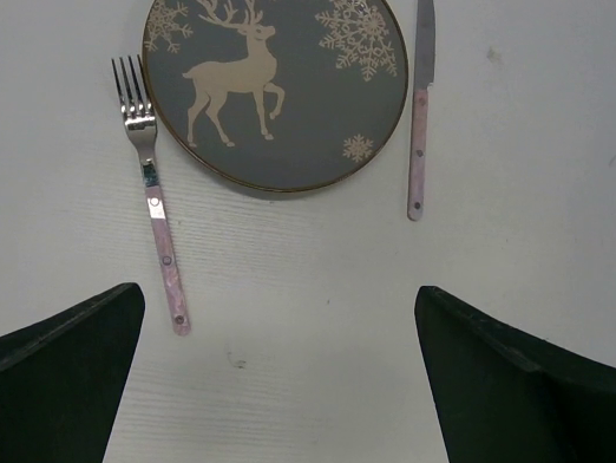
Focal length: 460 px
[INFO] camera depth of the surface at (591, 203): 43.3 cm
[INFO] range to the surface at (126, 135): 35.7 cm
[INFO] the surface at (17, 138) observed depth: 34.1 cm
[INFO] camera depth of the plate at (275, 69): 38.3 cm
[INFO] depth at the surface at (443, 0): 42.8 cm
[INFO] depth of the surface at (274, 426): 35.4 cm
[INFO] range to the surface at (400, 341): 38.2 cm
[INFO] measured depth of the surface at (358, 424): 36.7 cm
